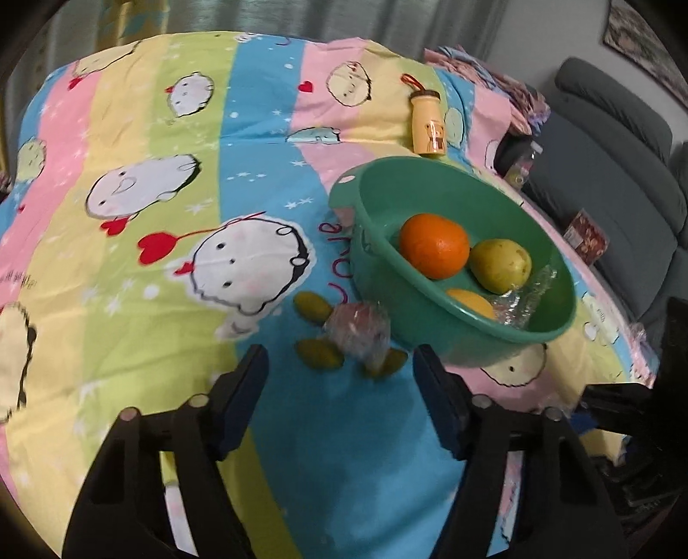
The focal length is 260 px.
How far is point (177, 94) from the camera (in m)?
0.27
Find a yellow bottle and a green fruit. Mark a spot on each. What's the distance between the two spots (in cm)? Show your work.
Yellow bottle: at (426, 121), depth ≈ 42.2 cm
Green fruit: at (311, 307), depth ≈ 17.7 cm
Offset in the image plane ≈ 36.9 cm
Depth offset = 42.2 - 17.7 = 24.5 cm
Distance = sqrt(offset in the image plane^2 + depth offset^2) = sqrt(36.9^2 + 24.5^2) = 44.3 cm
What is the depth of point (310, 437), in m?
0.13
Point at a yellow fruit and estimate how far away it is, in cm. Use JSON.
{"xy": [498, 262], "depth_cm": 21.4}
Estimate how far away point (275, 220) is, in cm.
24.0
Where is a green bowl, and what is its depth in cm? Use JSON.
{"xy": [385, 191], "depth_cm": 23.1}
